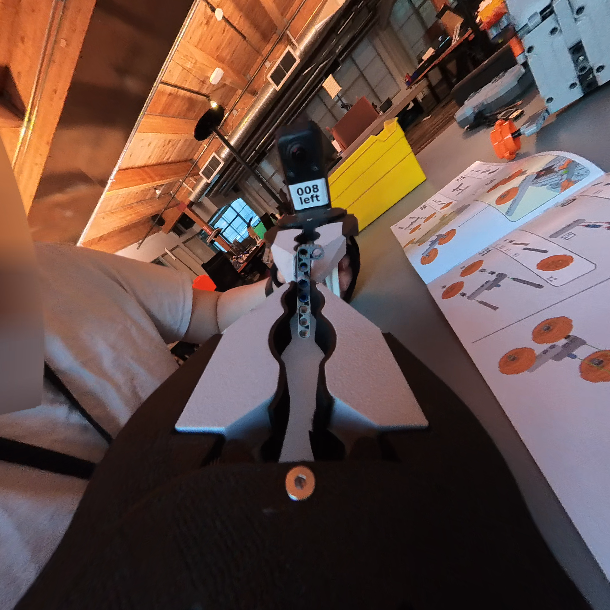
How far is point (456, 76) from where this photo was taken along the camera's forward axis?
4.446 metres

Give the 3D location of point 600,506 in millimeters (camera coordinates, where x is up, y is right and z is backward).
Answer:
(-62, 90, -78)

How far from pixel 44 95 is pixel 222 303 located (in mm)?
3653

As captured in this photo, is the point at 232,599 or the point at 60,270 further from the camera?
the point at 60,270

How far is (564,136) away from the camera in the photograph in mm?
225

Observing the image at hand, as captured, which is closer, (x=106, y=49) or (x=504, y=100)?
(x=504, y=100)

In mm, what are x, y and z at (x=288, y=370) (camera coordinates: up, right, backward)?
(-76, -19, -295)

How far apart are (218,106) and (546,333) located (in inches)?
125.67

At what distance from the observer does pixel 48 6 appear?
2.111 metres

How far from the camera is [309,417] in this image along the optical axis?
20.8 centimetres

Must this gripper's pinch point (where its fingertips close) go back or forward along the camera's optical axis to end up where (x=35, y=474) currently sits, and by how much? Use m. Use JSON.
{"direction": "forward", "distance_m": 0.078}

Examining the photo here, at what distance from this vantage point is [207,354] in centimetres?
8.6

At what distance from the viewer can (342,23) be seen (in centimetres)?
496.3

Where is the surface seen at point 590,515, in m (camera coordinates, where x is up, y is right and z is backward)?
(-0.064, 0.087, -0.078)

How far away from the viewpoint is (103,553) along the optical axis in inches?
1.64

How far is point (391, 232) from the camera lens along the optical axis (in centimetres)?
36.6

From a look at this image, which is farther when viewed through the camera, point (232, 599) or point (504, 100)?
point (504, 100)

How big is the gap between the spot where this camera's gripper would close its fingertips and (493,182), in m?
0.217

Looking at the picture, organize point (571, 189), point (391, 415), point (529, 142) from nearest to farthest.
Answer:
1. point (391, 415)
2. point (571, 189)
3. point (529, 142)

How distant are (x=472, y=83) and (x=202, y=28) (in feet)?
16.475

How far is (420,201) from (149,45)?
331.8 cm

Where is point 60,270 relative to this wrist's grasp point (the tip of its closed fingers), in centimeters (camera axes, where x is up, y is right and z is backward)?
(3.1, -31.2, -17.5)

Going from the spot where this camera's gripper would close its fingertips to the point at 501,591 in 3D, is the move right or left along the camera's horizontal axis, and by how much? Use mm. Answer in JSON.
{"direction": "right", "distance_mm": 31}

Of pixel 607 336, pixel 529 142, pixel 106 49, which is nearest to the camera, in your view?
pixel 607 336

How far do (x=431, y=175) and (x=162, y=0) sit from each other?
3263mm

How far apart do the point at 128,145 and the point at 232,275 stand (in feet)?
5.947

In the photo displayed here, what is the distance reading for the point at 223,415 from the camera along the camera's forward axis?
0.067 metres
